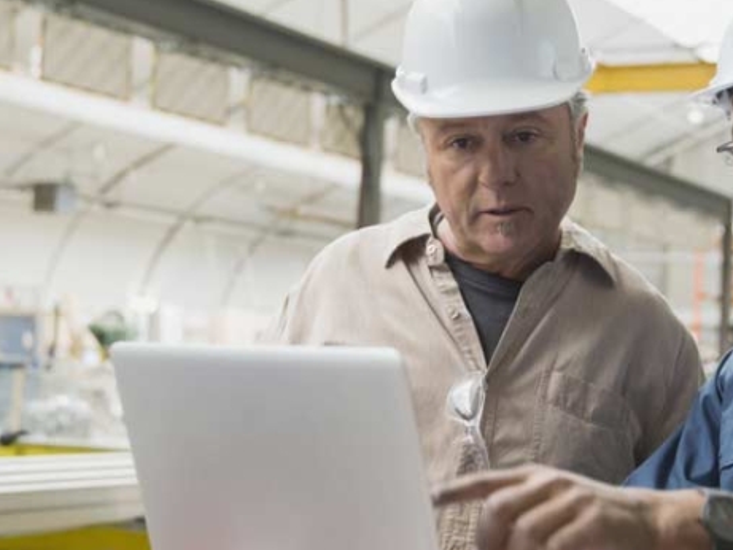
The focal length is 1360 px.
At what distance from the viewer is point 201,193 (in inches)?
621

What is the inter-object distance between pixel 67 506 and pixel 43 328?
608cm

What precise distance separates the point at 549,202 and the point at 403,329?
0.30 metres

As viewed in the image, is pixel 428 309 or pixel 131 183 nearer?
pixel 428 309

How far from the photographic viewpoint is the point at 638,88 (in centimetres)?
1089

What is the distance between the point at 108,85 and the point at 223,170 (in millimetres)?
7135

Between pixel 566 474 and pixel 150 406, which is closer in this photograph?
pixel 566 474

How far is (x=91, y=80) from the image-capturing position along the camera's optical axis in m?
7.86

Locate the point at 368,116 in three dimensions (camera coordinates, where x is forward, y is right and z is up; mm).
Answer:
(5839, 9, 675)

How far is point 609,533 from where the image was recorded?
113 centimetres

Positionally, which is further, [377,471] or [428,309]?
[428,309]

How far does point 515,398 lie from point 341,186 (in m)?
13.9

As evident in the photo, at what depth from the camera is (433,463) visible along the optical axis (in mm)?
2079

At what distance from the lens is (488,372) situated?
2062 mm

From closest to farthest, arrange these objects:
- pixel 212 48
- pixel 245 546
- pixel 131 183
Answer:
pixel 245 546 → pixel 212 48 → pixel 131 183

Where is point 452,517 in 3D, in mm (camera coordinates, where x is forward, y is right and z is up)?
(2069, 131, -371)

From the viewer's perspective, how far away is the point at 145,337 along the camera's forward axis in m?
9.37

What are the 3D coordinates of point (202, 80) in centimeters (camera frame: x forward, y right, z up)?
(916, -107, 129)

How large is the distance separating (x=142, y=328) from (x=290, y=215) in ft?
21.4

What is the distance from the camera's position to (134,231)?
52.8ft

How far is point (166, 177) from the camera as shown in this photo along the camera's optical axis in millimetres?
14896

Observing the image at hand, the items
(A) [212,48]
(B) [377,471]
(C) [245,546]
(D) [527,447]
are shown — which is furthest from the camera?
(A) [212,48]

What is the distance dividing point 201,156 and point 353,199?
2.89 metres
